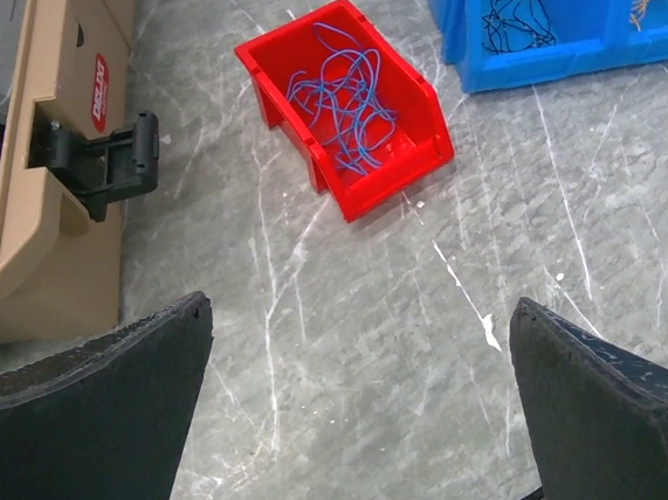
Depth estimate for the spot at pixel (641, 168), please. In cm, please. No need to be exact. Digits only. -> 47
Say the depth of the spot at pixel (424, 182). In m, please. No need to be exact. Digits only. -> 0.48
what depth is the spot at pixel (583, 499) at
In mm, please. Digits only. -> 91
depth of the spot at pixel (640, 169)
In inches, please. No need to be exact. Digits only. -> 19
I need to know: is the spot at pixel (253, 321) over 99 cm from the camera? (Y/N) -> N.
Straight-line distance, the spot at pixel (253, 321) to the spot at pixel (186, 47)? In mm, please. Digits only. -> 322
